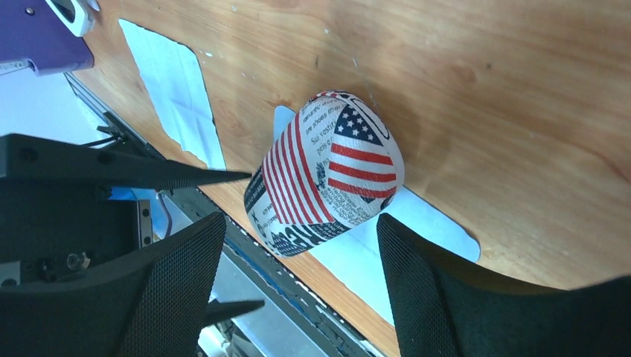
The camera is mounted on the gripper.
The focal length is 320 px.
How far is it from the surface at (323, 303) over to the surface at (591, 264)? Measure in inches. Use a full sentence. The surface at (323, 303) and the surface at (591, 264) sit about 9.9 inches from each other.
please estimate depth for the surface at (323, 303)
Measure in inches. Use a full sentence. The scene depth at the surface at (323, 303) is 13.0 inches.
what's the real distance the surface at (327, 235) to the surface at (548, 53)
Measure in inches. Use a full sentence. The distance separating the surface at (327, 235) and the surface at (548, 53) is roughly 4.5 inches.
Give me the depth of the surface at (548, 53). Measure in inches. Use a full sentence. The camera sees the surface at (548, 53) at a depth of 3.7 inches.
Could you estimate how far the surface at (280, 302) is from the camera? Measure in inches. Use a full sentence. From the viewpoint of this photo, the surface at (280, 302) is 16.6 inches away.
